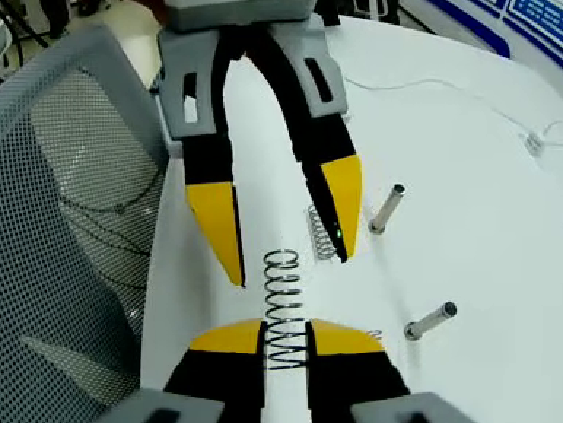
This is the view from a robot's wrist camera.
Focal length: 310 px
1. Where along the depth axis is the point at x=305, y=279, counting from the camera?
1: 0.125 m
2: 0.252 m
2
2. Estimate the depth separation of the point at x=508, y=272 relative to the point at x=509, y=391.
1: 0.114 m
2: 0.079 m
2
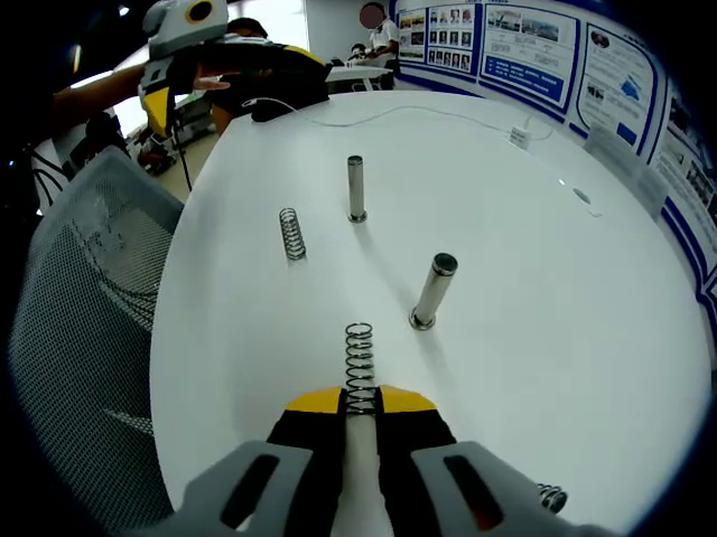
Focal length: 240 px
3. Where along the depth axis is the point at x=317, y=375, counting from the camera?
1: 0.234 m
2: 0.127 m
2
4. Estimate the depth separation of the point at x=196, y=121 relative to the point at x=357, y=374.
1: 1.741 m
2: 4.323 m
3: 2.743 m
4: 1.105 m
3
